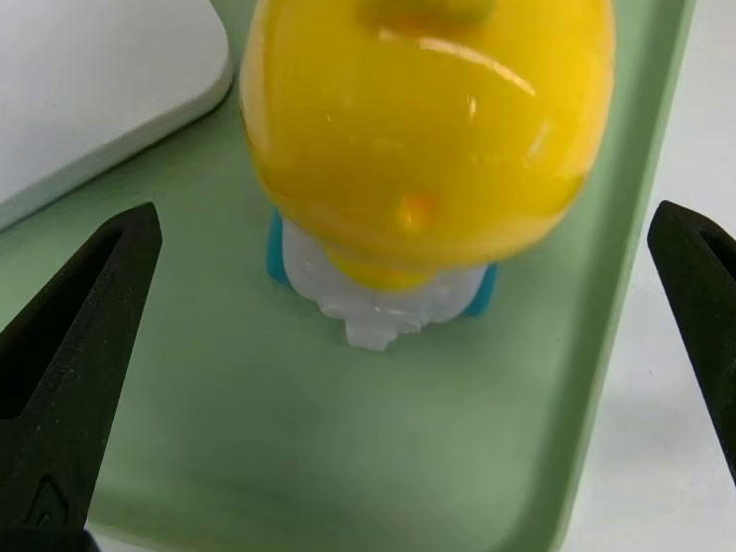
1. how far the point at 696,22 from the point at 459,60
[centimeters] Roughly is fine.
It comes to 16 centimeters.
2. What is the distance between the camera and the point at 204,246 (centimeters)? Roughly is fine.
Depth: 18 centimeters.
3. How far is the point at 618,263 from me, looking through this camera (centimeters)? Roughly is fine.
18 centimeters from the camera.
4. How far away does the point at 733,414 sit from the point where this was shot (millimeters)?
I'd estimate 93 millimeters.
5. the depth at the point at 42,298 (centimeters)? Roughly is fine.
About 9 centimeters.
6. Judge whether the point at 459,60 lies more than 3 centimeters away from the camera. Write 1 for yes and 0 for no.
1
